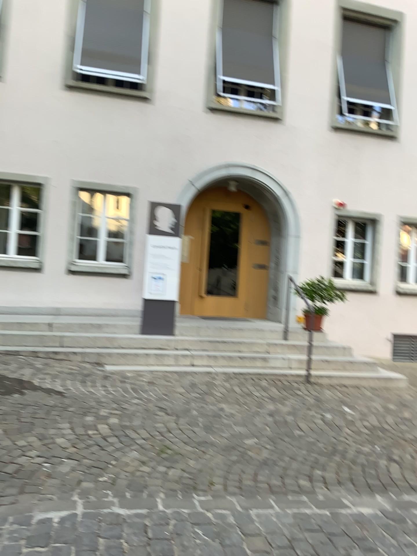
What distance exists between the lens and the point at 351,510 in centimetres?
282

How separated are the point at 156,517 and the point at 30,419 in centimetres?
177

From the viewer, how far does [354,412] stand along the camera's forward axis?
4.80m

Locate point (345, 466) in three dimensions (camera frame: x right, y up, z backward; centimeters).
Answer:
(104, -147, -350)

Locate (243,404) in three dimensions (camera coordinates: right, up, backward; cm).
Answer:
(37, -138, -483)

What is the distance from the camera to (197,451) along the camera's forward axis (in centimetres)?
356

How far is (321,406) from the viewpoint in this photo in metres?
4.91

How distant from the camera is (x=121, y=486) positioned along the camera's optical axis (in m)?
2.91

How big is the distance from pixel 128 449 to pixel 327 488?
1.46 meters

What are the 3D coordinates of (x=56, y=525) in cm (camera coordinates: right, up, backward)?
(-78, -131, -239)

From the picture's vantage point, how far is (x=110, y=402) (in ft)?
14.9

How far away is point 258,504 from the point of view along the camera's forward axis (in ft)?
9.22

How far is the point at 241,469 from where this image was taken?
331cm

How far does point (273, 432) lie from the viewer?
4098mm
